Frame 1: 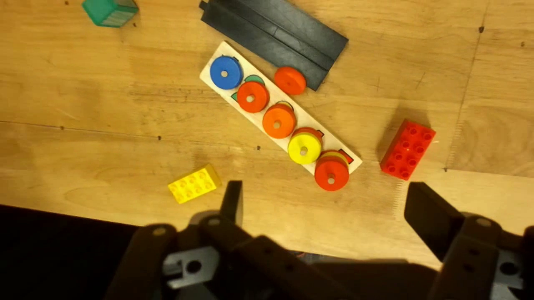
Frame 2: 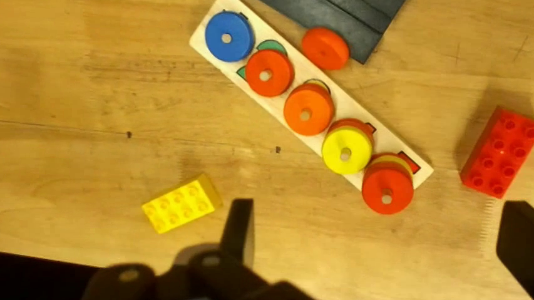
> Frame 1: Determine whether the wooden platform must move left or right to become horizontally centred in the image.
right
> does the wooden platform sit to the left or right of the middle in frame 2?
left
